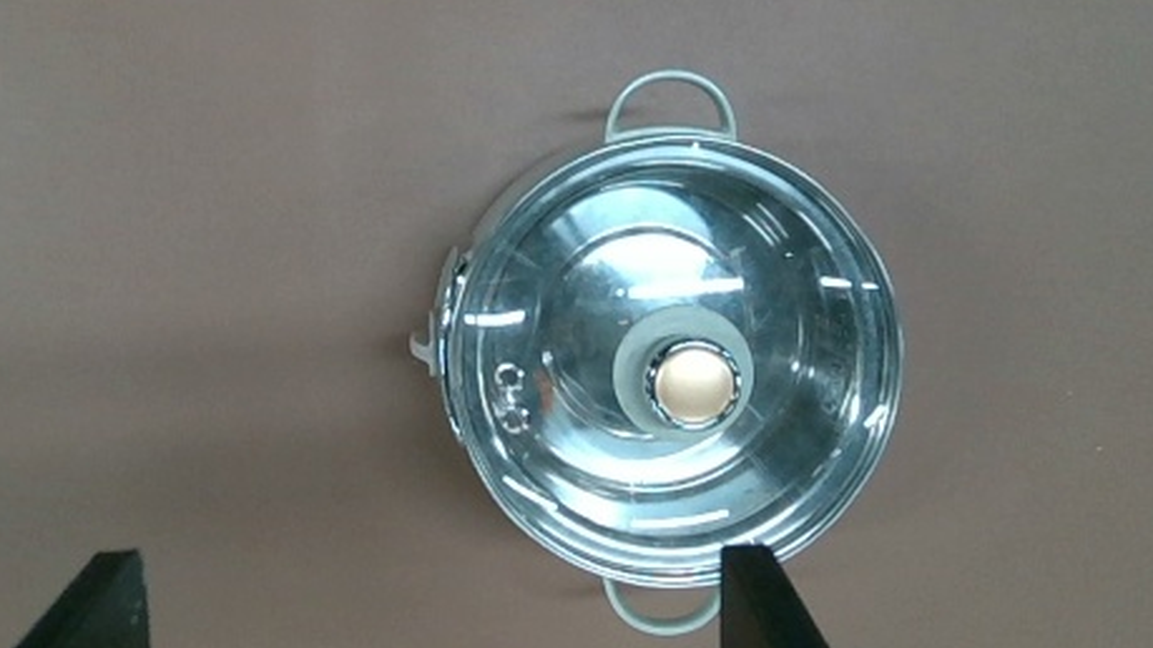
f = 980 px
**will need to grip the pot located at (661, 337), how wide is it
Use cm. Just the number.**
25.5

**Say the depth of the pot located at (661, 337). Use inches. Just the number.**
18.8

